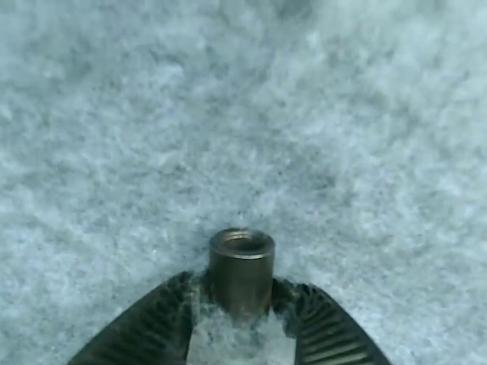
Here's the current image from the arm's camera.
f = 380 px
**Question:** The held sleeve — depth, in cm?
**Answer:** 10.0

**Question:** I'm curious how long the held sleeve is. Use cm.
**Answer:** 2.7

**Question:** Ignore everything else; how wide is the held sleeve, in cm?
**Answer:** 1.8

